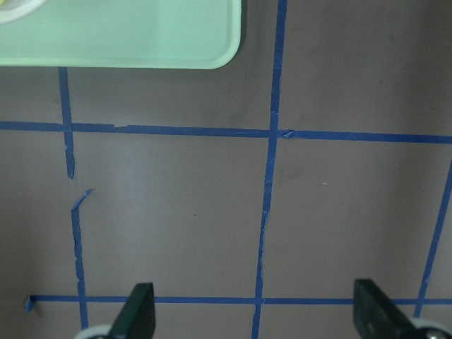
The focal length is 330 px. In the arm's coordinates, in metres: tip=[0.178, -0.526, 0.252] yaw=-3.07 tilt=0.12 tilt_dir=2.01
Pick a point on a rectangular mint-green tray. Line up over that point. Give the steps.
Rectangular mint-green tray: pixel (83, 33)
Going straight down, the gripper lands at: (229, 174)
Error right in the image ≈ -0.153 m
Error up in the image ≈ 0.164 m
Image right, in the arm's axes = (cos(yaw), sin(yaw)) = (cos(-3.07), sin(-3.07)) = (-0.997, -0.072)
Image up, in the arm's axes = (-sin(yaw), cos(yaw)) = (0.072, -0.997)
Move = error right × image right + error up × image up = -0.153 × (-0.997, -0.072) + 0.164 × (0.072, -0.997) = (0.164, -0.152) m
Target = tip + move = (0.178, -0.526) + (0.164, -0.152) = (0.342, -0.678) m
Distance to move = √(0.164² + (-0.152)²) = 0.224 m
Lined up already (within 0.02 m)? 0.224 ≥ 0.02, so no
